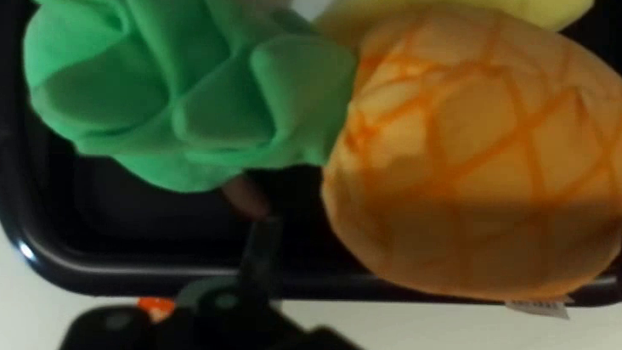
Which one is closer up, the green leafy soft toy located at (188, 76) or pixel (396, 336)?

The green leafy soft toy located at (188, 76), by the look of it.

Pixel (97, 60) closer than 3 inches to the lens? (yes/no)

No

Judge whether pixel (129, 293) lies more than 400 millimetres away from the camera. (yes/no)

No

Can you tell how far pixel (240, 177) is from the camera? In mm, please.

Roughly 223 millimetres.

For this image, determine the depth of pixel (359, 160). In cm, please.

Maybe 14 centimetres.

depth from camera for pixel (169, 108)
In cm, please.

The depth is 18 centimetres.

